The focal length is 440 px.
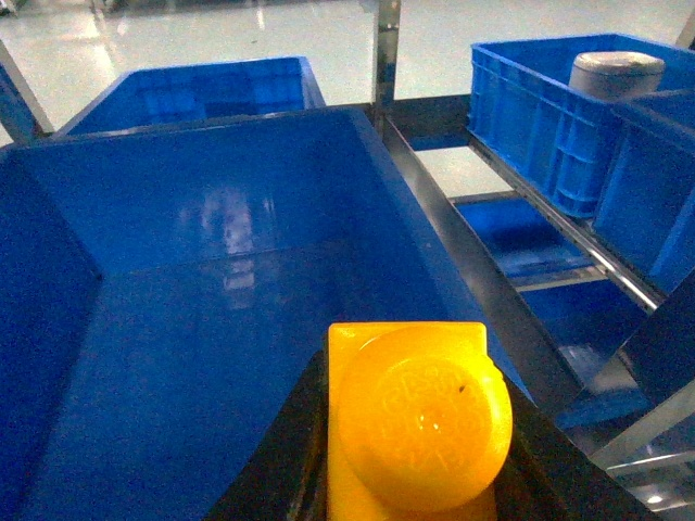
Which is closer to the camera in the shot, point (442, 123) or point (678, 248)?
point (678, 248)

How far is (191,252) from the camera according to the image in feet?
1.75

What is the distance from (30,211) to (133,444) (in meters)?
0.25

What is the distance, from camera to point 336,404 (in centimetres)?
7.7

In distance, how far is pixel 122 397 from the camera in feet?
1.32

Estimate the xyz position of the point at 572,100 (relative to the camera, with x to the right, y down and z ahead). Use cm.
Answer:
(27.5, -22.0, 56.8)

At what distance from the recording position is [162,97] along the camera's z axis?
80.9 cm

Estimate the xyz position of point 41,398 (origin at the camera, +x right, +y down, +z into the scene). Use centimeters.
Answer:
(-28.1, 11.5, 38.1)

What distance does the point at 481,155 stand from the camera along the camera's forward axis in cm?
89.2

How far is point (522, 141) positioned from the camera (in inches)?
27.95

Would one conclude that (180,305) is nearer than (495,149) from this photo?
Yes

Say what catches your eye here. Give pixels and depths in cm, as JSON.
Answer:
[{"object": "glossy orange-yellow studded plastic brick", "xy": [418, 429], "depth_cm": 6.4}]

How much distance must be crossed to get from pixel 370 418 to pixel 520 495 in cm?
2.8

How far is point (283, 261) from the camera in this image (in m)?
0.54

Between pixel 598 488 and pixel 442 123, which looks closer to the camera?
pixel 598 488

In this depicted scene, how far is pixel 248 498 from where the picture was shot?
0.199 feet

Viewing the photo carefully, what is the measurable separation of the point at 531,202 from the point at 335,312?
0.43m

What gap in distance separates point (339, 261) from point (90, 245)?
28.7 cm
